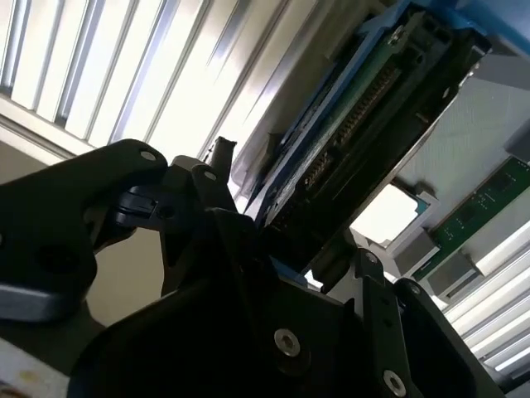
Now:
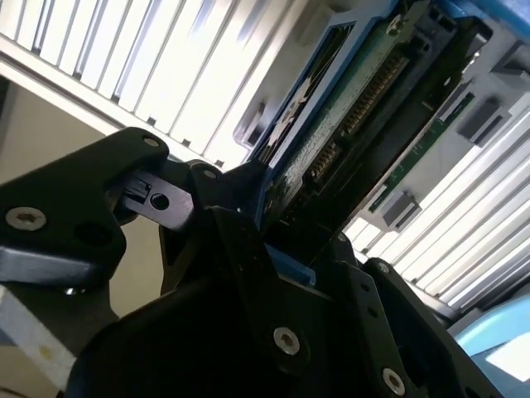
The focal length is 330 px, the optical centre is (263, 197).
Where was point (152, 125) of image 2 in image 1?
hidden
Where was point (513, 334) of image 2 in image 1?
out of view
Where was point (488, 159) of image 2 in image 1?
out of view
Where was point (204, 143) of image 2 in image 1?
hidden
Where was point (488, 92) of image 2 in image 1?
out of view
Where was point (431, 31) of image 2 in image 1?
moved
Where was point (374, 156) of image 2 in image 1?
moved
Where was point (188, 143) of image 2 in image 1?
hidden
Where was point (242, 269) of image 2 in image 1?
on the gripper
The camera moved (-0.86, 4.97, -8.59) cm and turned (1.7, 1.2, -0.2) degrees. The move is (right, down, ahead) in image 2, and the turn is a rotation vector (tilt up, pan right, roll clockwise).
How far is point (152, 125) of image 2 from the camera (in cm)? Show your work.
Same point in image 1: hidden, so can't triangulate
Estimated depth ≈ 34.0 cm
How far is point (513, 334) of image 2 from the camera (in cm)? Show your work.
Same point in image 1: out of view, so can't triangulate
Estimated depth ≈ 37.5 cm
